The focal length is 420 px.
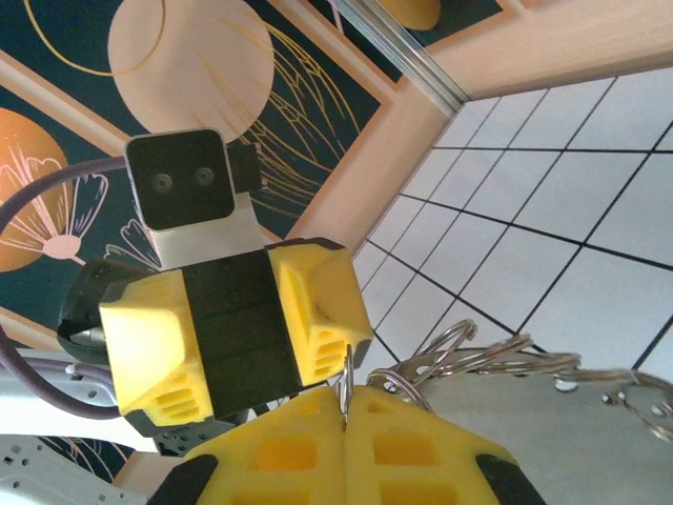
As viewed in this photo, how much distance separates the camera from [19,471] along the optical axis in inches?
14.77

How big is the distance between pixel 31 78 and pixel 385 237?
590mm

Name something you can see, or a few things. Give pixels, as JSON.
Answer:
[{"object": "keyring", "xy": [345, 387]}]

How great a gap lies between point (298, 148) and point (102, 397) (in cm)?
54.5

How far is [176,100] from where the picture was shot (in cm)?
67.1

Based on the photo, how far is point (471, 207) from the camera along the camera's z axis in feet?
1.775

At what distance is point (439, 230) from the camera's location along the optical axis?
57.4cm

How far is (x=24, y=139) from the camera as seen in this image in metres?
0.627

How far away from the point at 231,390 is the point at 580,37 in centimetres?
53.5

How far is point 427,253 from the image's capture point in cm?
56.6

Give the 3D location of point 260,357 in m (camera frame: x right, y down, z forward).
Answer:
(-0.034, 0.045, 0.185)

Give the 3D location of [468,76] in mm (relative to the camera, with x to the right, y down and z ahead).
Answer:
(223, -305, 697)

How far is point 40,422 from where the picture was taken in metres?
0.290

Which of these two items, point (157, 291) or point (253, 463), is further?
point (157, 291)

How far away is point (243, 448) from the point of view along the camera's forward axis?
66 mm

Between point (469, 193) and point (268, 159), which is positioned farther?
point (268, 159)

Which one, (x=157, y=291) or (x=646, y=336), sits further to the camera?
(x=646, y=336)

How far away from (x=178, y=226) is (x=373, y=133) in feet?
2.076
